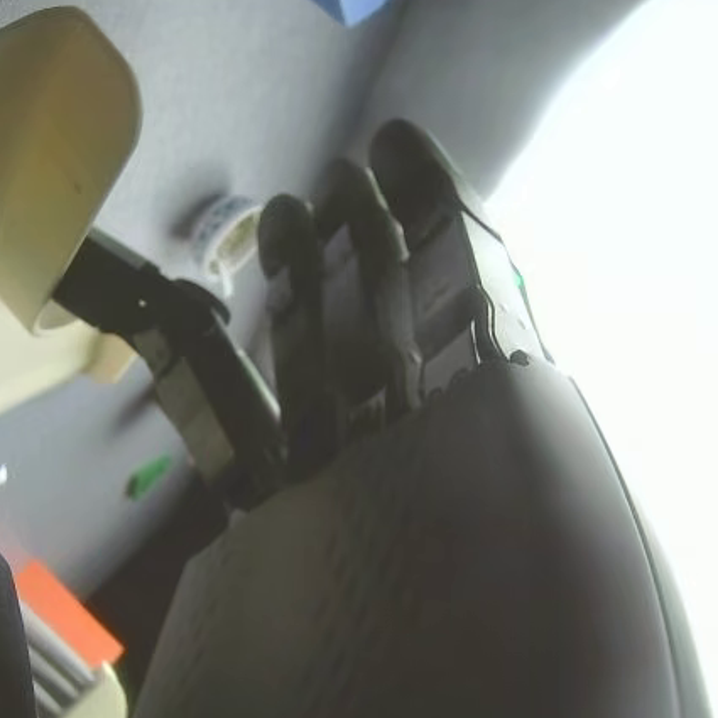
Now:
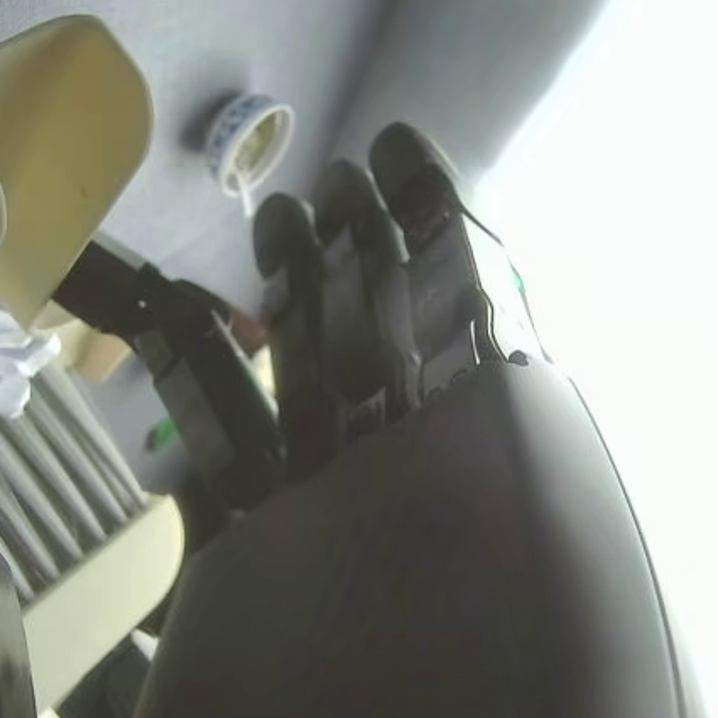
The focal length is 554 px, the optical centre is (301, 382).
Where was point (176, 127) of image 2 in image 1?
[166, 224]
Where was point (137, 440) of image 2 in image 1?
[118, 488]
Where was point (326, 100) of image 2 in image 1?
[301, 191]
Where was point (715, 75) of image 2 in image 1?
[632, 188]
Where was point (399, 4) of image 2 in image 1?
[366, 112]
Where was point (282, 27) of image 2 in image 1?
[261, 141]
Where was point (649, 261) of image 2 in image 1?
[587, 338]
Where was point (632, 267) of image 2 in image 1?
[573, 343]
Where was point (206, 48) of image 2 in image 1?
[194, 163]
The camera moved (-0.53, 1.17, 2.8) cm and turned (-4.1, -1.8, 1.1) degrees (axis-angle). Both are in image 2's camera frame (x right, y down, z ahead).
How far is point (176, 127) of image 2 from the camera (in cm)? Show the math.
In image 1: (166, 224)
Lens distortion: small
With the camera's turn undone = (166, 224) rotated by (4.1, 1.8, -1.1) degrees = (178, 184)
Parallax in y = 184 - 127 = 57 px
Pixels from centre = 184 - 382 = -198 px
Depth = (focal length × move down - pixels from centre × move ahead) / parallax = (554 × 1.17 - (-198) × 2.8) / 57 = (648.18 - (-554.4)) / 57 = 1202.58 / 57 = 21.1 cm
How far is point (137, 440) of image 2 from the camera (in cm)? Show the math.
In image 1: (118, 488)
Lens distortion: small
With the camera's turn undone = (118, 488) rotated by (4.1, 1.8, -1.1) degrees = (141, 450)
Parallax in y = 450 - 440 = 10 px
Pixels from centre = 450 - 382 = 68 px
Depth = (focal length × move down - pixels from centre × move ahead) / parallax = (554 × 1.17 - 68 × 2.8) / 10 = (648.18 - 190.4) / 10 = 457.78 / 10 = 45.8 cm
